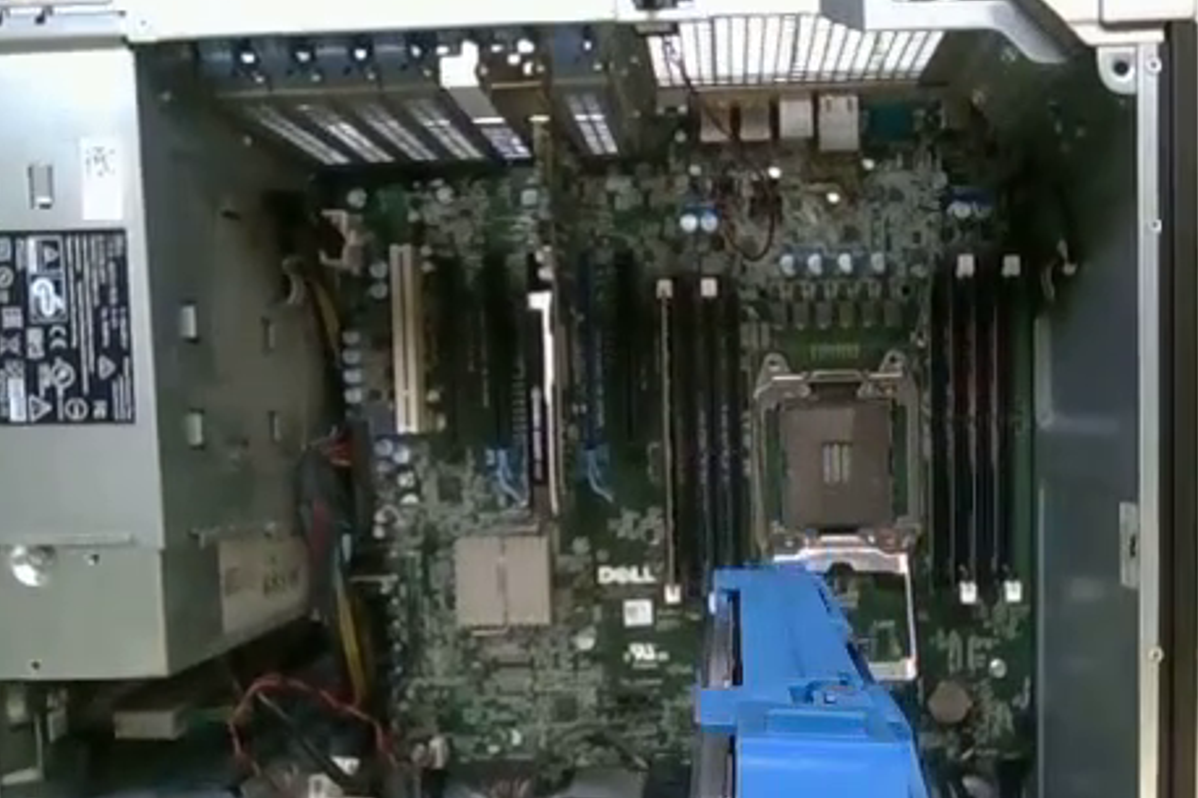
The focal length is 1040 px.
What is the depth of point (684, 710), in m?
0.506
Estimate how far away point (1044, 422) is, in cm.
48.8
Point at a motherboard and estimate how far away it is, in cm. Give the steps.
Location: (629, 378)
Opposite edges: (360, 444), (1030, 431)
Span in the image = sqrt((1030 - 360)^2 + (444 - 431)^2) = 670 px
Real span: about 31.9 cm
Depth = focal length * real span / span in the image = 1040 * 31.9 / 670 = 49.5 cm
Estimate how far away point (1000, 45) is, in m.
0.355
